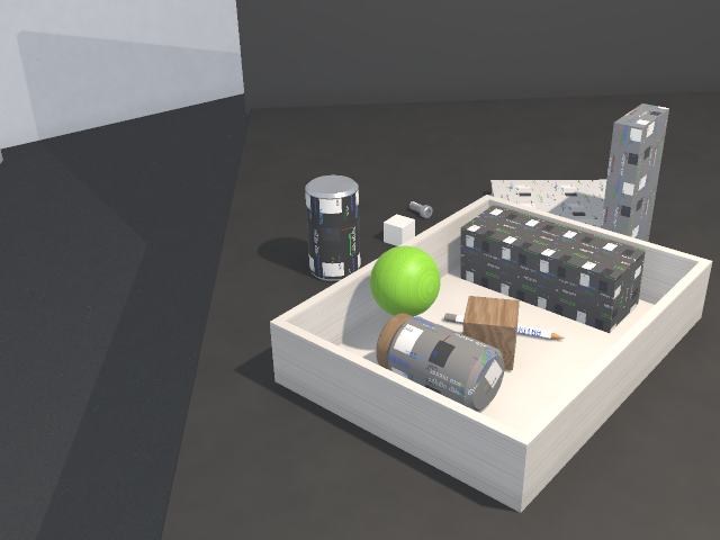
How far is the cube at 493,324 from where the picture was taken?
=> I'd estimate 34.6 inches.
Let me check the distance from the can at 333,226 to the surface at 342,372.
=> 10.7 inches
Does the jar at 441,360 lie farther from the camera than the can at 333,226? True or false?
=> false
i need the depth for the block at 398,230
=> Maybe 45.4 inches.
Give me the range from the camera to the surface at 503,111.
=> Roughly 65.0 inches.
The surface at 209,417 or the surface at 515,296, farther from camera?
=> The surface at 515,296 sits farther back.
